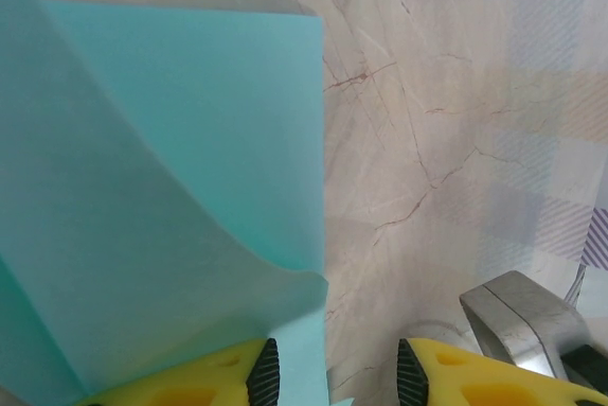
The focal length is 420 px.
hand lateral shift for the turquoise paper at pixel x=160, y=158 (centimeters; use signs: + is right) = -2.8
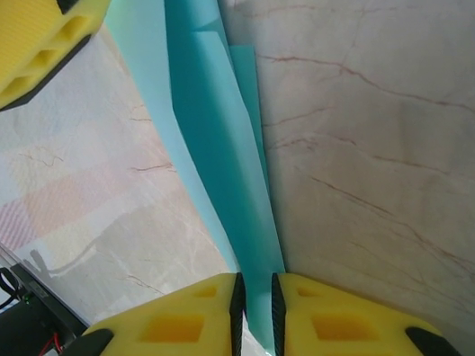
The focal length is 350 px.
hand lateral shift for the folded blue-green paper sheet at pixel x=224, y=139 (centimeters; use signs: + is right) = -0.8
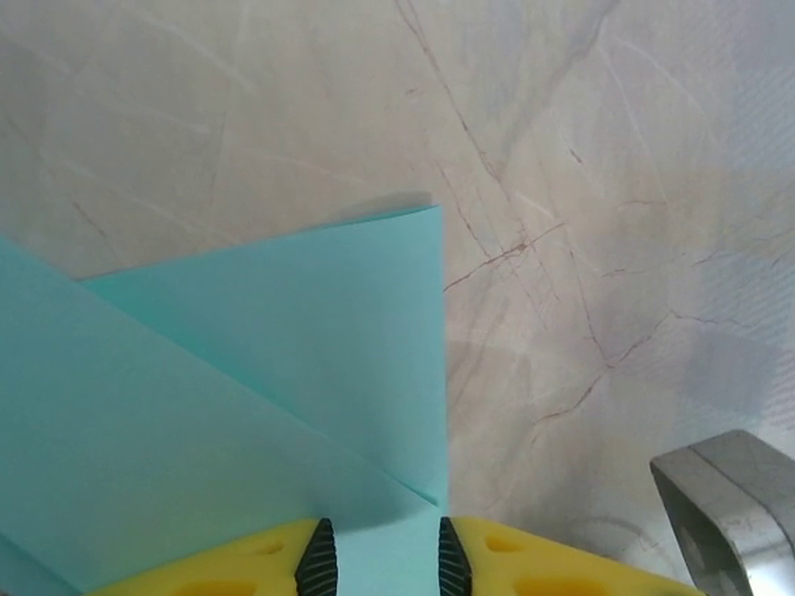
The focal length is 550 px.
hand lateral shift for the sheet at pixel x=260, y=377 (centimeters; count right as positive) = -1.7
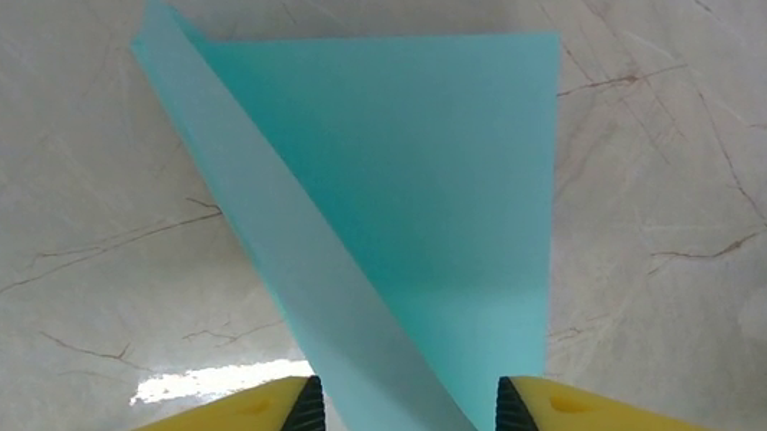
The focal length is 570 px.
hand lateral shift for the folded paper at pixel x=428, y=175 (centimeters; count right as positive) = 0.4
